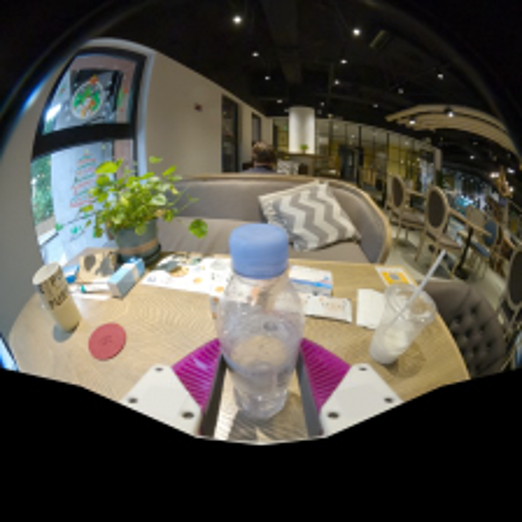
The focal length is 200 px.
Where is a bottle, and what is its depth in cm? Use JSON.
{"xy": [259, 322], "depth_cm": 9.2}
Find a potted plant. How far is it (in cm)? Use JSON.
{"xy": [131, 206], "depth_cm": 40.8}
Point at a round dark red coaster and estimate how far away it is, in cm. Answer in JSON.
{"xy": [106, 341], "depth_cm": 25.4}
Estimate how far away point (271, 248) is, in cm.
8.4
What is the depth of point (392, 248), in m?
2.31
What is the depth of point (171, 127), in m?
1.69
